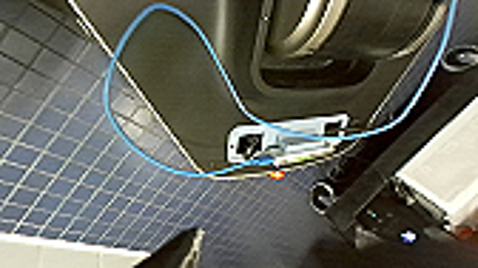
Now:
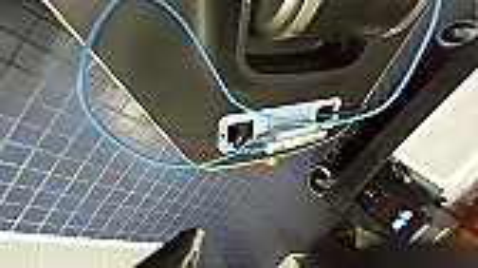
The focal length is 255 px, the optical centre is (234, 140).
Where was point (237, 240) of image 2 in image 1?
[238, 254]
